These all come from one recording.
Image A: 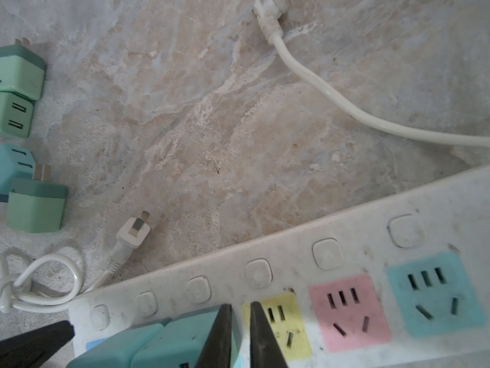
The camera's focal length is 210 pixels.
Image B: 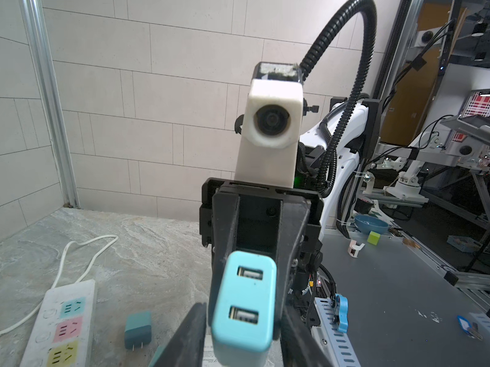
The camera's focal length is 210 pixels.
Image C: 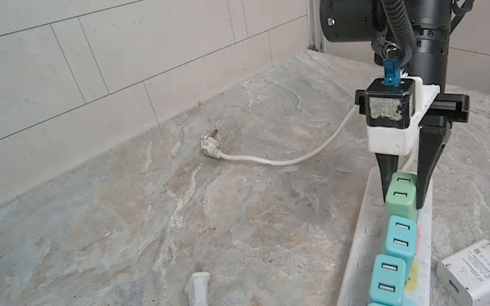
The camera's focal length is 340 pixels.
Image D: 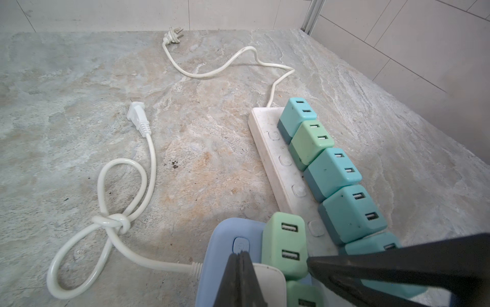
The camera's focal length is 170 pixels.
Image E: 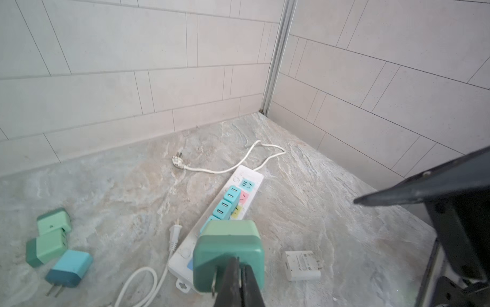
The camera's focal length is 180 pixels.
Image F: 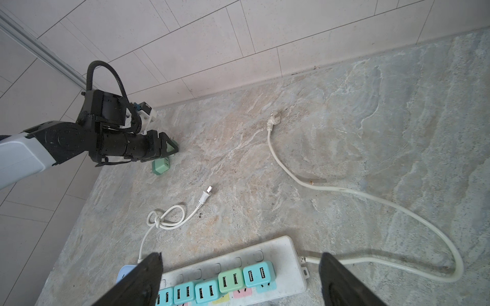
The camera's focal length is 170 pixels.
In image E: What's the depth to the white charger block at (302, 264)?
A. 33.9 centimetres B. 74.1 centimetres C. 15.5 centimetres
A. 33.9 centimetres
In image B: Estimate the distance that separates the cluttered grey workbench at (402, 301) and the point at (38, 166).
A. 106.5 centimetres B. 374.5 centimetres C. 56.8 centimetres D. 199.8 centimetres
A. 106.5 centimetres
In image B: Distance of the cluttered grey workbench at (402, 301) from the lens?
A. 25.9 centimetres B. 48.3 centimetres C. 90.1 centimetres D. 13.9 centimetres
B. 48.3 centimetres
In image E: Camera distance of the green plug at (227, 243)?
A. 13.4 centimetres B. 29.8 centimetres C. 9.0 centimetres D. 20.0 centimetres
C. 9.0 centimetres
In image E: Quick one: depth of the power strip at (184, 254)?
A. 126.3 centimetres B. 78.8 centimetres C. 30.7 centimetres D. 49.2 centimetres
C. 30.7 centimetres
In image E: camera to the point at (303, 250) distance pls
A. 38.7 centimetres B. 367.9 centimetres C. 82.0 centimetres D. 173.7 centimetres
A. 38.7 centimetres
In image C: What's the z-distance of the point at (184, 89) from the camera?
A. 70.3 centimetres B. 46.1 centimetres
A. 70.3 centimetres
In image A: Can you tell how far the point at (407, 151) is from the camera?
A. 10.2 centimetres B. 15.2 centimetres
B. 15.2 centimetres
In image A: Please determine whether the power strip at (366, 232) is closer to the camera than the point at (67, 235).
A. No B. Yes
B. Yes
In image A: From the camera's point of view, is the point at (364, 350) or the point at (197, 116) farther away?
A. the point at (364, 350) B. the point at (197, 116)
B. the point at (197, 116)
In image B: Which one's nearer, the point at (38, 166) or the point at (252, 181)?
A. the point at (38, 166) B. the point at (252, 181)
B. the point at (252, 181)
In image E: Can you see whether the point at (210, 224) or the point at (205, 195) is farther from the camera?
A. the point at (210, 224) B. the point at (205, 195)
B. the point at (205, 195)
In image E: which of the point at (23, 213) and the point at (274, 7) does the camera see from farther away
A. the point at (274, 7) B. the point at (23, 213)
A. the point at (274, 7)
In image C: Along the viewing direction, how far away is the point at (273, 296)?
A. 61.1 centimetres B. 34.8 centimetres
B. 34.8 centimetres
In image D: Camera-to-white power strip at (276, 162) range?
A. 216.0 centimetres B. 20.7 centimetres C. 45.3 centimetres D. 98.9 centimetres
B. 20.7 centimetres
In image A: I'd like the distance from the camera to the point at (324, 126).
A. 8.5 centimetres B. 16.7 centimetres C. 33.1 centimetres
B. 16.7 centimetres
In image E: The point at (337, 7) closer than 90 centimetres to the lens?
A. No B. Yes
B. Yes
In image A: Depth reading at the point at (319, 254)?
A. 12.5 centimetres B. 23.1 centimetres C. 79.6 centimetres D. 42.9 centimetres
A. 12.5 centimetres
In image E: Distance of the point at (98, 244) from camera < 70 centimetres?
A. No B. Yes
B. Yes
